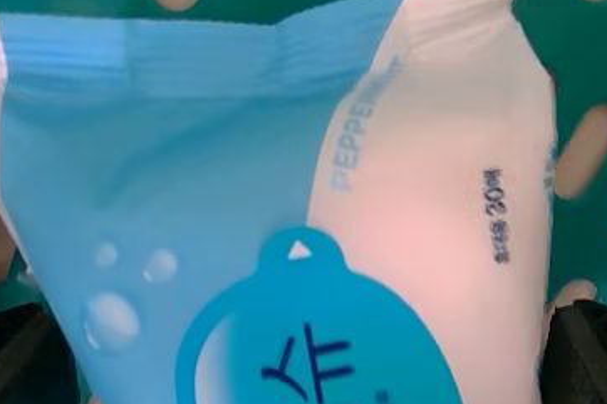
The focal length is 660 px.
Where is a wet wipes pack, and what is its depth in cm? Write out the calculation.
Position in the image: (279, 225)
Opposite edges: (78, 355), (542, 309)
Span in pixels = sqrt((542 - 78)**2 + (355 - 309)**2) = 466 px
Physical span ~ 7.2 cm
Depth = focal length * physical span / span in pixels = 660 * 7.2 / 466 = 10.2 cm
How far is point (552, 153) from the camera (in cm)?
10.2
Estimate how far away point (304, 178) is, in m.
0.094
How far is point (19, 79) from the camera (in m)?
0.099
